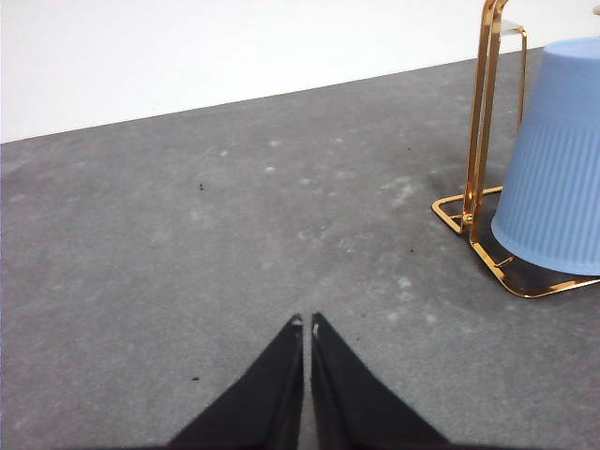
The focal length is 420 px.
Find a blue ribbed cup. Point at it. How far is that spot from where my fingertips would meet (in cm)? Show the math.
Where the fingertips would meet: at (310, 327), depth ≈ 12.3 cm
Blue ribbed cup: at (547, 219), depth ≈ 23.1 cm
Forward = object depth - fingertip depth = 23.1 - 12.3 = 10.8 cm
Right of the fingertips ≈ 12.8 cm
Down from the fingertips ≈ -3.3 cm
Distance = √(forward² + right² + down²) = √(10.8² + 12.8² + (-3.3)²) = 17.1 cm
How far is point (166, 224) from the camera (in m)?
0.402
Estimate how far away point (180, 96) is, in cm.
67.0
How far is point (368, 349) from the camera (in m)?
0.258
